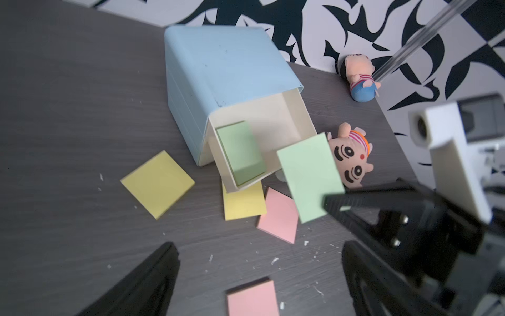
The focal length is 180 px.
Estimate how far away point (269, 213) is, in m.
0.337
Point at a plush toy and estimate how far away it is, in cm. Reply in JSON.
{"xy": [351, 147], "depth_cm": 38.7}
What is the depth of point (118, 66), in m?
0.357
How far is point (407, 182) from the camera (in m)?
0.163
